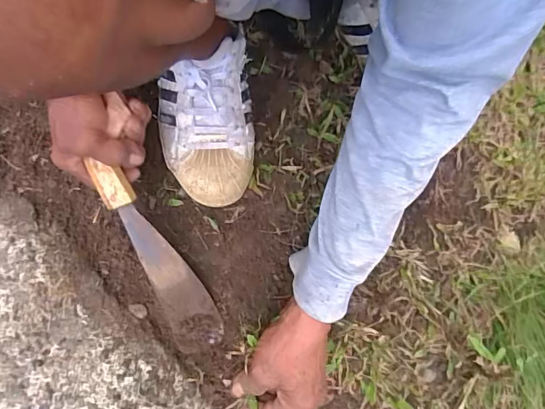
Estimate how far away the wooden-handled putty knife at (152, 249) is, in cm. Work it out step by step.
Opposite edges: (107, 95), (216, 343)
True size across the line of sight ~ 28.0 cm
Apparent size = sqrt((216 - 107)**2 + (343 - 95)**2) = 271 px
Focal length ~ 440 px
Distance from the camera = focal length * true size / apparent size = 440 * 28.0 / 271 = 45.5 cm
